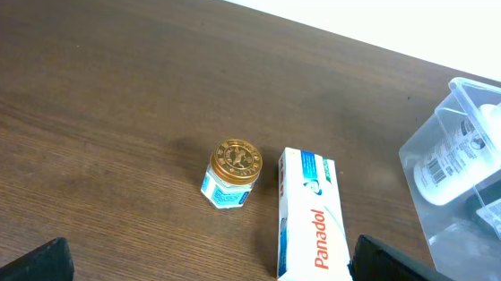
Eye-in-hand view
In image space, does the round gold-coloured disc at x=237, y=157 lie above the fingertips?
Yes.
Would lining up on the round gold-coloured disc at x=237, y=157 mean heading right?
Yes.
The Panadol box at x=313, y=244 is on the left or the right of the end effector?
Looks like right.
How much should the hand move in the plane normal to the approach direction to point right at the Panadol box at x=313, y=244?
Move 7.4 centimetres to the right and 8.7 centimetres down.
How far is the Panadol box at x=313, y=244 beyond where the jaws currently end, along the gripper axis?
About 9.3 centimetres, forward only.
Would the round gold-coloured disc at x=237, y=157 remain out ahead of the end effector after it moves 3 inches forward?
Yes.
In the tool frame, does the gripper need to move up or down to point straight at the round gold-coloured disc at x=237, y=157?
You'd move down.
